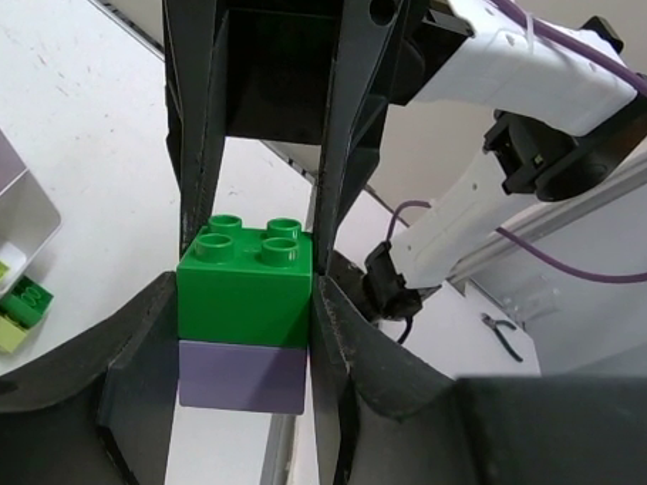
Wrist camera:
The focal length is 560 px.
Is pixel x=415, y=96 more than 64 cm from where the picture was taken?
nope
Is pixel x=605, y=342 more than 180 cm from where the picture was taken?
nope
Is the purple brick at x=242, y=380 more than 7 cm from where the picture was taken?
yep
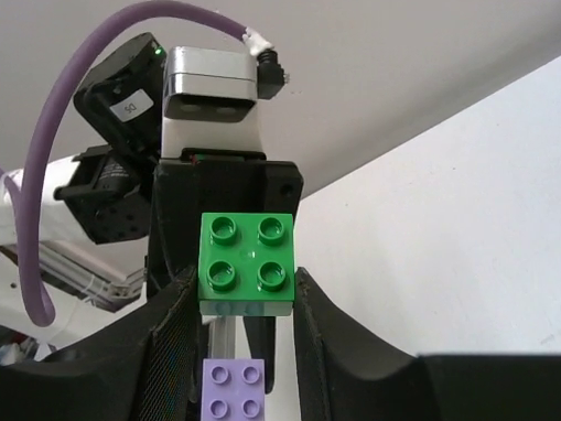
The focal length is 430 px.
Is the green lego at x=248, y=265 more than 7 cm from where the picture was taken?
yep
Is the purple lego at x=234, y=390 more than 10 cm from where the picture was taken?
yep
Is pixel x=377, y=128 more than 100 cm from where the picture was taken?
nope
